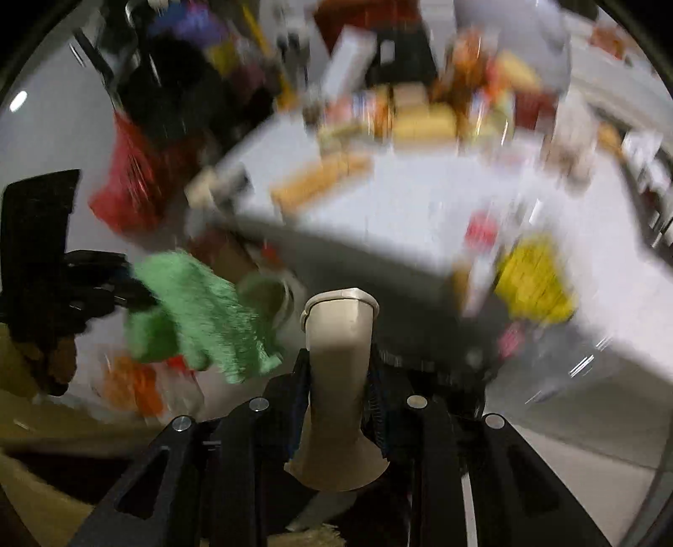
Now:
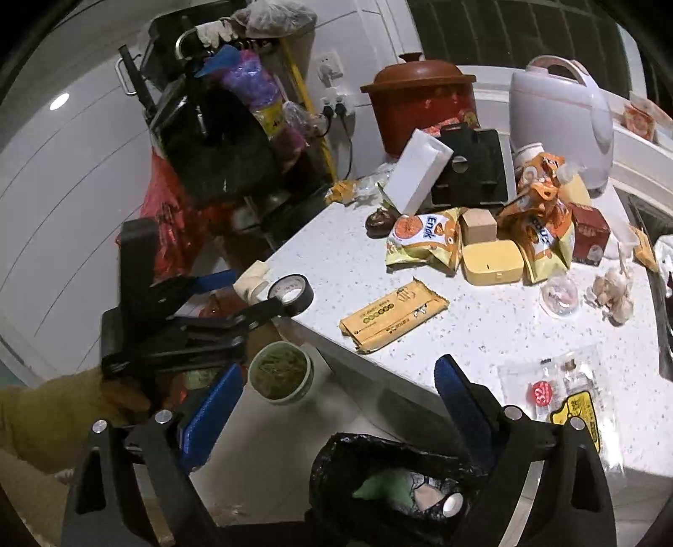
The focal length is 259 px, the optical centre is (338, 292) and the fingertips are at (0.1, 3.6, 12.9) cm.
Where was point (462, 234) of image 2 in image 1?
[393, 107]
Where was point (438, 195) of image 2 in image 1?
[371, 81]
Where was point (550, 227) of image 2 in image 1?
[482, 90]
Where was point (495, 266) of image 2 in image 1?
[424, 125]
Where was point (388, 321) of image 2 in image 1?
[313, 183]
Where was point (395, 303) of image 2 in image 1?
[321, 168]
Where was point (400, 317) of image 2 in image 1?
[325, 179]
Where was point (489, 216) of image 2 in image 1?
[418, 87]
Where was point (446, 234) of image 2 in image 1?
[375, 109]
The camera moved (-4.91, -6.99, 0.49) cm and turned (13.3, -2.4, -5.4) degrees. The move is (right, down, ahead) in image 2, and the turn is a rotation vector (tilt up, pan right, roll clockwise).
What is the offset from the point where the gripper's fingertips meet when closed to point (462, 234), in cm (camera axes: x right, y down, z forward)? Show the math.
Same point in image 1: (393, 107)
Lens distortion: noticeable, but triangulation still works here
Without the rotation = (393, 107) rotated by (-13.3, 2.4, 5.4) degrees = (410, 190)
Shift in x = 410 - 462 = -52 px
Pixels from centre = 410 - 338 = 72 px
Depth = (focal length · move right - pixels from centre · move ahead) / shift = (259 · (-4.91) - 72 · 0.49) / (-52) = (-1271.69 - 35.28) / (-52) = -1306.97 / (-52) = 25.1 cm
Right of the camera ≈ 13.3 cm
Down from the camera ≈ -6.2 cm
From the fingertips = (right, down, depth) - fingertips = (13.3, -6.2, 25.1) - (0.1, 3.6, 12.9) = (13.2, -9.8, 12.2) cm
Between the fingers? no
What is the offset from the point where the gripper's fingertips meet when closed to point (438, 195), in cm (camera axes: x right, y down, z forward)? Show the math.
Same point in image 1: (371, 81)
Lens distortion: noticeable, but triangulation still works here
Without the rotation = (371, 81) rotated by (-13.3, 2.4, 5.4) degrees = (391, 169)
Shift in x = 391 - 438 = -47 px
Pixels from centre = 391 - 338 = 53 px
Depth = (focal length · move right - pixels from centre · move ahead) / shift = (259 · (-4.91) - 53 · 0.49) / (-47) = (-1271.69 - 25.97) / (-47) = -1297.66 / (-47) = 27.6 cm
Right of the camera ≈ 11.9 cm
Down from the camera ≈ -11.5 cm
From the fingertips = (right, down, depth) - fingertips = (11.9, -11.5, 27.6) - (0.1, 3.6, 12.9) = (11.8, -15.1, 14.7) cm
Between the fingers? no
